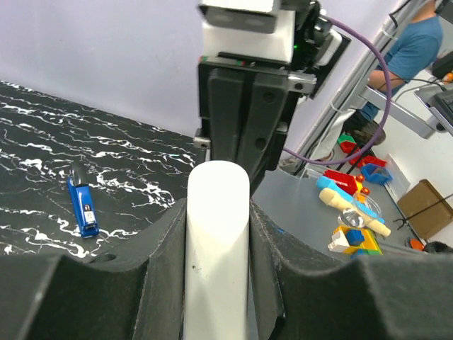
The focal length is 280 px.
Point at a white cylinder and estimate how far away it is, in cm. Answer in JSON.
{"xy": [219, 183], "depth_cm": 12.2}
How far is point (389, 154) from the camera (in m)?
2.71
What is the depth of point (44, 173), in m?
0.58
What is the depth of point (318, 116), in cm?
78.5
